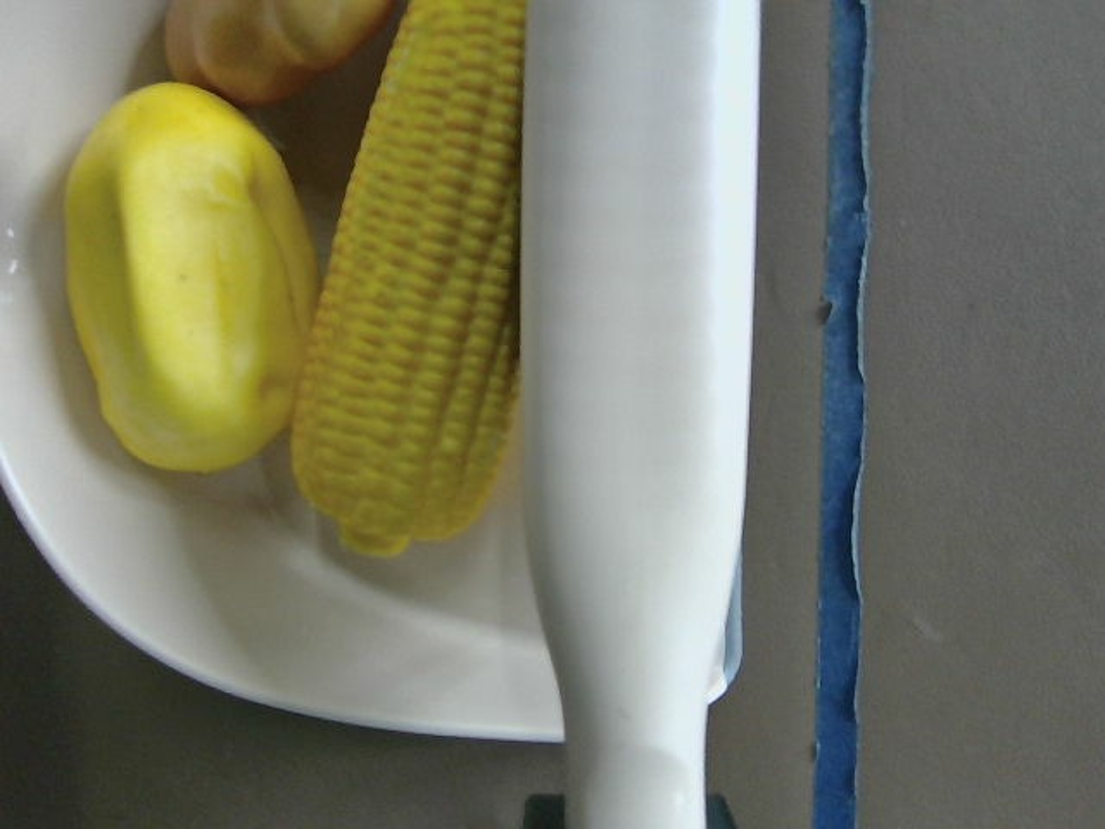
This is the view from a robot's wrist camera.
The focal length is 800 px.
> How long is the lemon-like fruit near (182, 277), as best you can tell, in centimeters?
Approx. 8.8 cm.
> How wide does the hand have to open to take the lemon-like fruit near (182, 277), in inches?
Approx. 2.3 in.
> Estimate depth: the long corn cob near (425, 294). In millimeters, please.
Approx. 166 mm.
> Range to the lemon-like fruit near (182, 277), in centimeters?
Approx. 17.5 cm.
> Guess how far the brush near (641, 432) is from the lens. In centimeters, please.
Approx. 10.5 cm.
